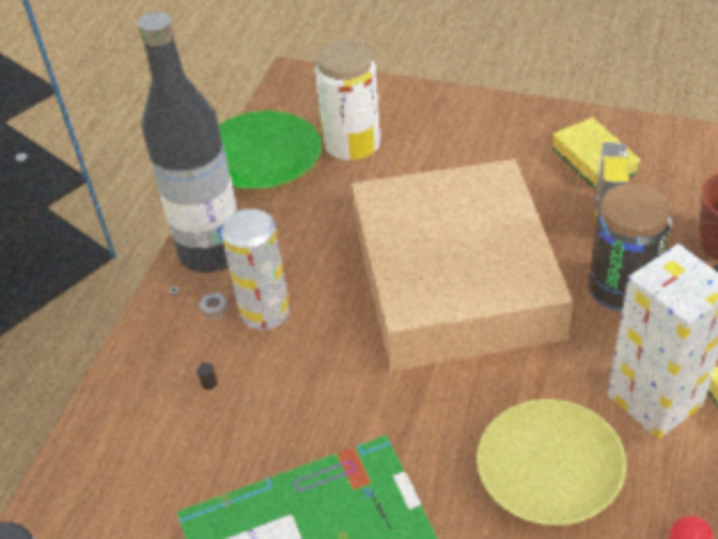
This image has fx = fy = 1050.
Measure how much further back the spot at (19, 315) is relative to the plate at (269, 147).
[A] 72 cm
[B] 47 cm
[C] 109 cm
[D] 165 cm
C
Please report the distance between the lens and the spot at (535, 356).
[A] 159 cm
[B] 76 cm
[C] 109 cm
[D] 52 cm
C
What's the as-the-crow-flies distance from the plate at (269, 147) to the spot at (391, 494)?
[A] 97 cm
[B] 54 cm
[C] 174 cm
B
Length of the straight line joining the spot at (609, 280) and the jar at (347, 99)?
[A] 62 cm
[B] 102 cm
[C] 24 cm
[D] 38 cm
D
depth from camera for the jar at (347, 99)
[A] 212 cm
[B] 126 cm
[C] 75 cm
B
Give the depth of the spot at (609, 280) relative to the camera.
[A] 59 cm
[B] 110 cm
B
